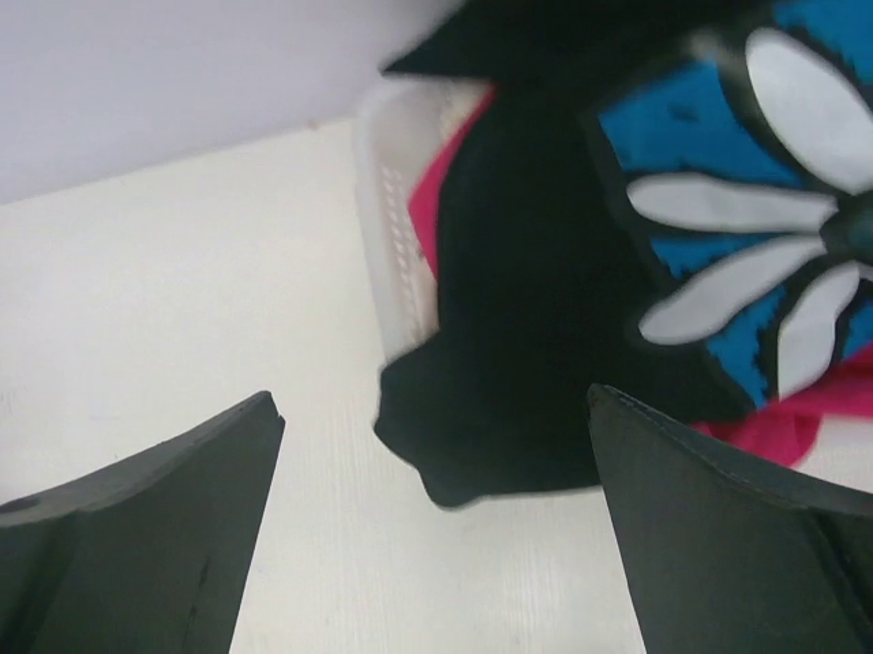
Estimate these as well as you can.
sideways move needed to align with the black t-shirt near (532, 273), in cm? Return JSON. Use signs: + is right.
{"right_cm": 4.4}
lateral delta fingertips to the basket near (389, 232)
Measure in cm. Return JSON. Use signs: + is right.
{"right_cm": -3.0}
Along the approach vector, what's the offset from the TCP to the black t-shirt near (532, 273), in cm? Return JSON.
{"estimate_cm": 9.5}
